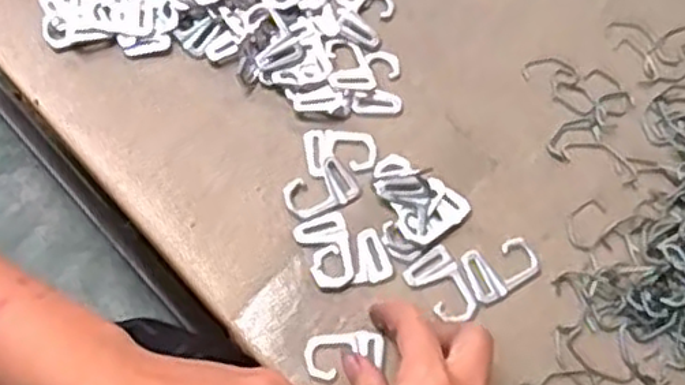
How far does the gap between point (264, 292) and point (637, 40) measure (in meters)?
0.286

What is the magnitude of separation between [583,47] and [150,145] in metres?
0.277

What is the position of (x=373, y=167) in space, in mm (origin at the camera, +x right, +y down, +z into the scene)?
(17, -16, 498)

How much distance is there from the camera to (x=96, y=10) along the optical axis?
0.508m

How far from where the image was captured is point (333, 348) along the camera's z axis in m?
0.465

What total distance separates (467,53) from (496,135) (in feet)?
0.186

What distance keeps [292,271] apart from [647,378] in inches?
7.72

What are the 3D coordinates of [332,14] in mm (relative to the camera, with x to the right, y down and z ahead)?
(-7, -114, 527)

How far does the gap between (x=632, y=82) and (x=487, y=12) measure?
97 millimetres

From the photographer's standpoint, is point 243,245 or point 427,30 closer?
point 243,245

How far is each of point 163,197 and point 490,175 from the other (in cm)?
19.5

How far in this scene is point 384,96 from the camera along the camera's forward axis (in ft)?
1.690

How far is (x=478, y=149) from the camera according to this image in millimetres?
514

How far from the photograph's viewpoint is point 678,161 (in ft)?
1.706

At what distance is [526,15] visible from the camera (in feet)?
1.778

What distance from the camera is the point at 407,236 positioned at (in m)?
0.486

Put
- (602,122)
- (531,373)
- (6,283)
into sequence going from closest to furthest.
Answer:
(6,283) < (531,373) < (602,122)

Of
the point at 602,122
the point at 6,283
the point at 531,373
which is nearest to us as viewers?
the point at 6,283

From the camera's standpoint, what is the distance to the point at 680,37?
0.551 metres

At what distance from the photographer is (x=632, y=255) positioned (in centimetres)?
49.8

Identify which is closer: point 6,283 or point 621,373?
point 6,283

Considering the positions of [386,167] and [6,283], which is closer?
[6,283]

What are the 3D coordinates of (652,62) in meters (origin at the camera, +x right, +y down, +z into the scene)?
(0.192, -0.083, 0.542)
